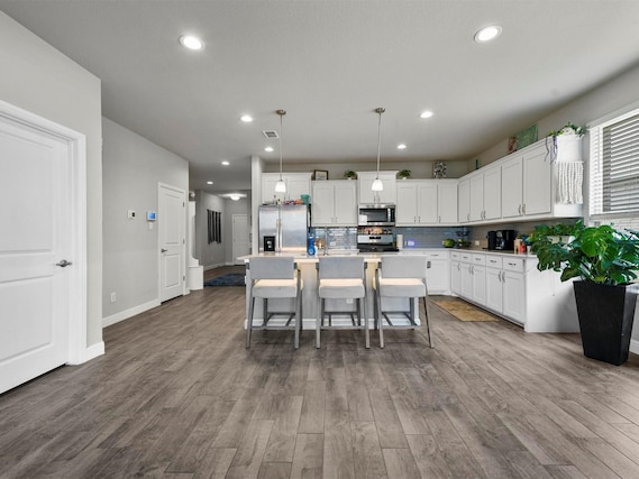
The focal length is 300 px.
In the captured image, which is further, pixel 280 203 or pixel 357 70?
pixel 280 203

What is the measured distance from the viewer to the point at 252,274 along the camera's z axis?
10.3 ft

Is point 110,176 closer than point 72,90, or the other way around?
point 72,90

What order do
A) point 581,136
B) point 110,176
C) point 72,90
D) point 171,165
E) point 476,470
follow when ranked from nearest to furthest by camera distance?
point 476,470, point 72,90, point 581,136, point 110,176, point 171,165

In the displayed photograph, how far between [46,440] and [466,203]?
6.06 meters

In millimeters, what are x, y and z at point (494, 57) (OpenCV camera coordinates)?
(1543, -1601, 2629)

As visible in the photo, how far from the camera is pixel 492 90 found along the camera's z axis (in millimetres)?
3226

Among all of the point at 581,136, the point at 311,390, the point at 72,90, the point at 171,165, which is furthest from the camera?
the point at 171,165

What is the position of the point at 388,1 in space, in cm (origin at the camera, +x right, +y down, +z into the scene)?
(46, -159, 200)

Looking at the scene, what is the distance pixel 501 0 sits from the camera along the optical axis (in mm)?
1986

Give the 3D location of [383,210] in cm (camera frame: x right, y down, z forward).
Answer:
(129, -59, 605)

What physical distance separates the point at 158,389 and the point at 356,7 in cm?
310

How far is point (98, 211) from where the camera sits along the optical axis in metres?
2.92

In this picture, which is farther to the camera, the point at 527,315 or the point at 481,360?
the point at 527,315

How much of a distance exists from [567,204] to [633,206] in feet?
1.94

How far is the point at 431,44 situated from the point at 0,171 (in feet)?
11.2

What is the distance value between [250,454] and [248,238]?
10578 mm

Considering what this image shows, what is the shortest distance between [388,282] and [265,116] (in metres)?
2.61

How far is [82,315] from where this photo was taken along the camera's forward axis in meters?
2.74

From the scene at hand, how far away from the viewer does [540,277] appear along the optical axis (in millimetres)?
3532

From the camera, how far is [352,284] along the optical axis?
319cm

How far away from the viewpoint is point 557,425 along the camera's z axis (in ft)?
5.88

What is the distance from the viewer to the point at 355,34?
2.32m
